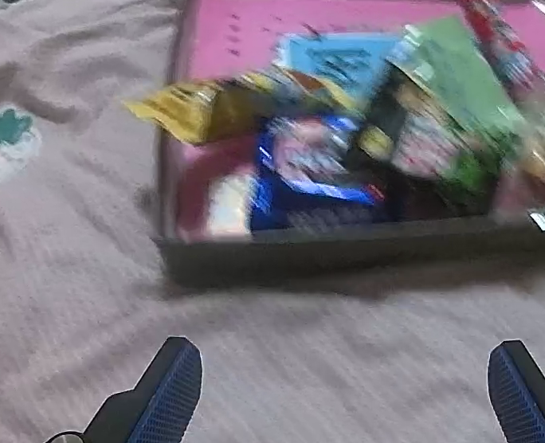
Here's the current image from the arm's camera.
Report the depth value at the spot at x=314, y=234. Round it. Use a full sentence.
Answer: The distance between the lens and the spot at x=314, y=234 is 19 centimeters.
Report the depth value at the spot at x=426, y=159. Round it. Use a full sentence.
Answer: The distance between the lens and the spot at x=426, y=159 is 19 centimeters.
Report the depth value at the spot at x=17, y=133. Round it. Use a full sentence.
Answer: The distance between the lens and the spot at x=17, y=133 is 27 centimeters.
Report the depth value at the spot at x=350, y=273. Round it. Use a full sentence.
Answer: The distance between the lens and the spot at x=350, y=273 is 21 centimeters.
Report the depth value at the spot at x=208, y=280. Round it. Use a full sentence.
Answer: The distance between the lens and the spot at x=208, y=280 is 21 centimeters.
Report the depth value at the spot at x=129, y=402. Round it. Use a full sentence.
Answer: The distance between the lens and the spot at x=129, y=402 is 9 centimeters.
